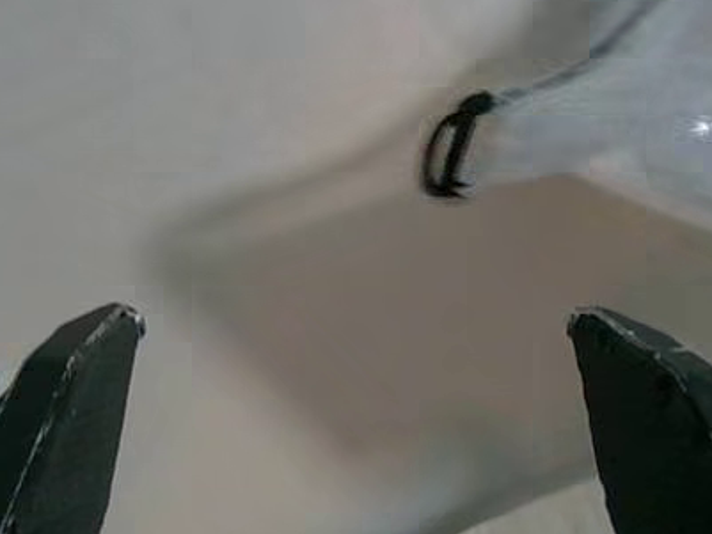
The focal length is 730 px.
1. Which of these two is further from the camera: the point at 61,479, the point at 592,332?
point at 592,332
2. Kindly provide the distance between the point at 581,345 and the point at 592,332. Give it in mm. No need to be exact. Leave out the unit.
4
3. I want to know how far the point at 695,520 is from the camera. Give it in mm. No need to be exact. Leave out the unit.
80
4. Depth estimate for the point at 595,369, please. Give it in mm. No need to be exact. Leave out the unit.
106
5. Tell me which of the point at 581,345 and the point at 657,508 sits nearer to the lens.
point at 657,508
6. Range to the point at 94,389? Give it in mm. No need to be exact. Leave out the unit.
90
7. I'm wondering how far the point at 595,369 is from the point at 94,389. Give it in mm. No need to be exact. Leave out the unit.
69
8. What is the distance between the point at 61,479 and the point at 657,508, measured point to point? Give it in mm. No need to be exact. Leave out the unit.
68
